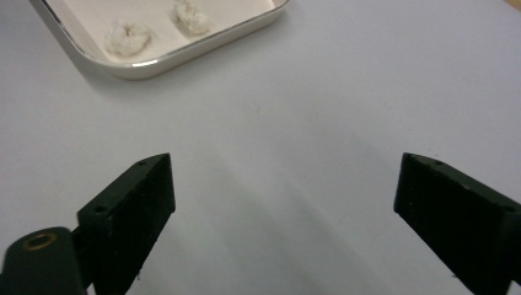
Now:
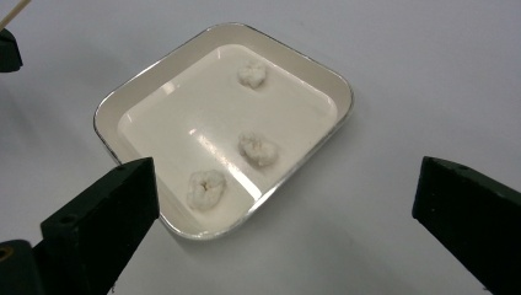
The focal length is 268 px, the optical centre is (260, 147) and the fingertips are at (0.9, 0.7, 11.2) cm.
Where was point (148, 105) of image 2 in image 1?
out of view
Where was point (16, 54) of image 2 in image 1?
out of view
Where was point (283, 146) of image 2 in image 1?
[215, 23]
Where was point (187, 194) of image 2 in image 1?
[105, 35]
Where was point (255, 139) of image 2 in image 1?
[190, 4]
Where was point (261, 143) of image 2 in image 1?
[195, 11]
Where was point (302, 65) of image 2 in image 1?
out of view
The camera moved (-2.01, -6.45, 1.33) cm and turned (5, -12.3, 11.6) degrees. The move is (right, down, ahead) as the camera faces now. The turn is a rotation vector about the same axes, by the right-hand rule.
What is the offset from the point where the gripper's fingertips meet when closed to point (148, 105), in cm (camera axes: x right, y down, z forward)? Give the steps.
Match in image 1: out of view, so can't triangulate
Depth by eye ≈ 22.0 cm
Right of the camera = (x - centre x) * depth / focal length = (148 - 260) * 22.0 / 268 = -9.2 cm
Down from the camera = (y - centre y) * depth / focal length = (105 - 147) * 22.0 / 268 = -3.4 cm
Offset = (right, down, depth) - fingertips = (-9.2, -3.4, 22.0) - (0.9, 0.7, 11.2) = (-10.1, -4.1, 10.8) cm
If I closed now, would that point be between the fingertips? no
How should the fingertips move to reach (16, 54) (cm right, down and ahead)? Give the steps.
Match in image 1: out of view, so can't triangulate
Depth by eye ≈ 17.1 cm
Right of the camera = (x - centre x) * depth / focal length = (16 - 260) * 17.1 / 268 = -15.6 cm
Down from the camera = (y - centre y) * depth / focal length = (54 - 147) * 17.1 / 268 = -5.9 cm
Offset = (right, down, depth) - fingertips = (-15.6, -5.9, 17.1) - (0.9, 0.7, 11.2) = (-16.5, -6.6, 5.9) cm
If I closed now, would that point be between the fingertips? no
